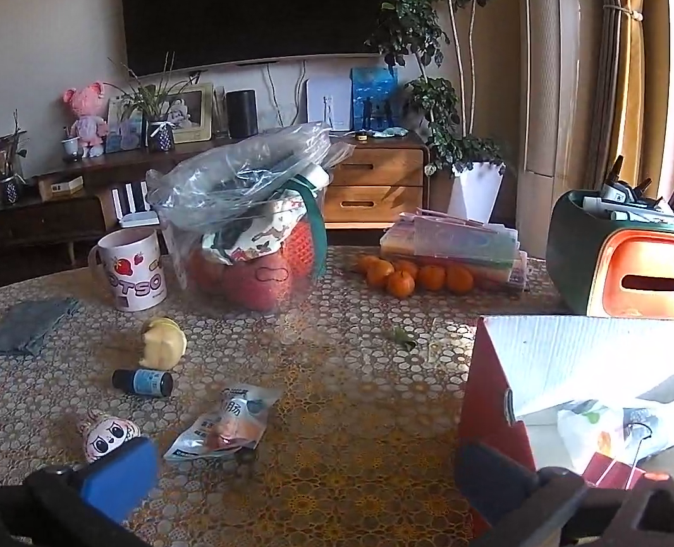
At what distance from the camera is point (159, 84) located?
6.303 feet

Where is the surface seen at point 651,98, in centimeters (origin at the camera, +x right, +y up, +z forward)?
(109.0, 64.4, 128.8)

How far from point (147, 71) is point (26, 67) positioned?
2.478 feet

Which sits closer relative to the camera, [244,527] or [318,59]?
[244,527]

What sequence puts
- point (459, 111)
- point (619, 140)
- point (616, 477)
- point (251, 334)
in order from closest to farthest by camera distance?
1. point (616, 477)
2. point (251, 334)
3. point (619, 140)
4. point (459, 111)

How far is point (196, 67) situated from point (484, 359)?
6.391 ft

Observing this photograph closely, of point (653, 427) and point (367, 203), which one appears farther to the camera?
point (367, 203)

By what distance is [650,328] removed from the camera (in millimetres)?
323

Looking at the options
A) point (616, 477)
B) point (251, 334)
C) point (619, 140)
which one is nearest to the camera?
point (616, 477)

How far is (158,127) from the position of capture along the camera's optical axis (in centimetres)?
179.4

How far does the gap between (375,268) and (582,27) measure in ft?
4.67

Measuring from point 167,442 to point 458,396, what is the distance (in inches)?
10.34

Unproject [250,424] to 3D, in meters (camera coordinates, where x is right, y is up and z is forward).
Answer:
(-0.072, -0.125, 0.374)

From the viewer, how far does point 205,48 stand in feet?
5.93

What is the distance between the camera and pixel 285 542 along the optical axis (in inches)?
10.82

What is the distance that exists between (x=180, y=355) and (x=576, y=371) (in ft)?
1.22

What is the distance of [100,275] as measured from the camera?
693mm

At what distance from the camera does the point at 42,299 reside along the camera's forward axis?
0.60 m

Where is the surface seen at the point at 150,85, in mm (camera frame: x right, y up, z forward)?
(-812, 865, 1879)

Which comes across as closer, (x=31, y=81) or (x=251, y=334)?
(x=251, y=334)

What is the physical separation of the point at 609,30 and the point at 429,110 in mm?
791

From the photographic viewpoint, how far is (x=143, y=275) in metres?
0.57

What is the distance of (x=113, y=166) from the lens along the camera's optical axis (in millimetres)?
1821
